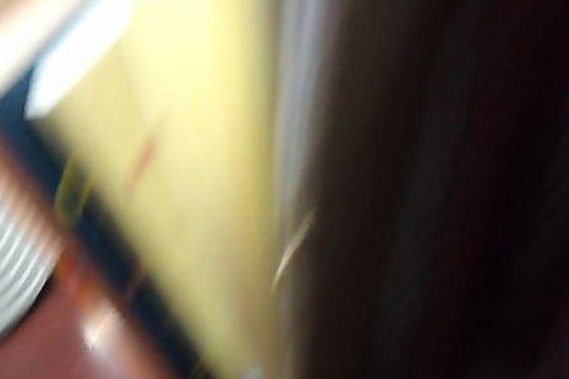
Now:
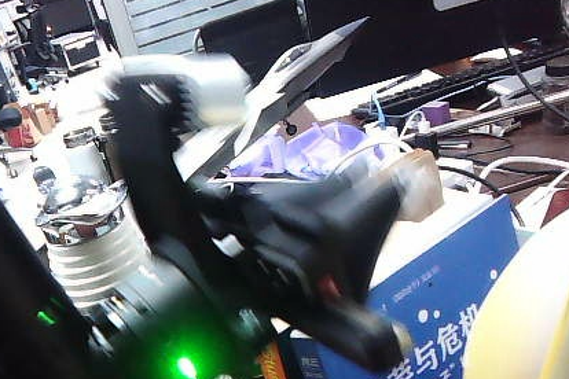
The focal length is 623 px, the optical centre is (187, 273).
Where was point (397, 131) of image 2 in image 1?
out of view
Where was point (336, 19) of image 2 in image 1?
out of view
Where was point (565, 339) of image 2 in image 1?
out of view
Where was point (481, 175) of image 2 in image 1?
out of view
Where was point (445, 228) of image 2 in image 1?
out of view
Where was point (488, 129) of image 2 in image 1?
out of view
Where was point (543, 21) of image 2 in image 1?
out of view
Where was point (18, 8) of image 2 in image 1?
out of view
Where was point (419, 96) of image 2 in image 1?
out of view
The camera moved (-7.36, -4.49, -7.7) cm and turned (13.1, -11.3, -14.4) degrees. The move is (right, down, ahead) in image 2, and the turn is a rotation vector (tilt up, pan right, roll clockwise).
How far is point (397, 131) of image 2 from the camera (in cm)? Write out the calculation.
Same point in image 1: out of view, so can't triangulate
Depth by eye ≈ 100.6 cm
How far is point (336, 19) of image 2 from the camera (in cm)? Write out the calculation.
Same point in image 1: out of view, so can't triangulate
Depth by eye ≈ 92.5 cm
